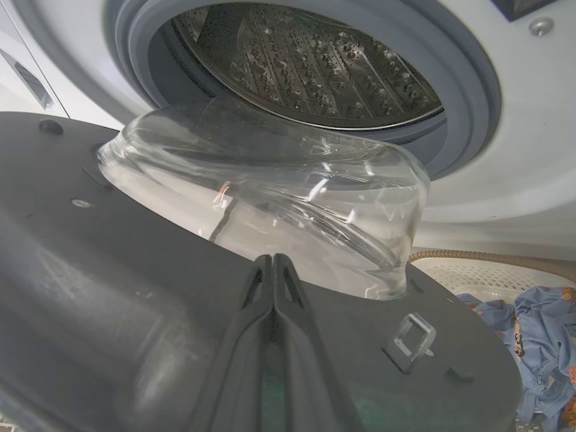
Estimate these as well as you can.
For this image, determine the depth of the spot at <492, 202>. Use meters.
about 0.328 meters
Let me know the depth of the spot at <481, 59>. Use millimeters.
about 141 millimeters
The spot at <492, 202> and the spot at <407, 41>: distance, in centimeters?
about 25.6 centimeters
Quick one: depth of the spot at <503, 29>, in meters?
about 0.121 meters
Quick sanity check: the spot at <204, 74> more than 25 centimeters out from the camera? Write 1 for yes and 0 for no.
1
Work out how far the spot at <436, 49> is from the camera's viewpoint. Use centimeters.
about 14.1 centimeters
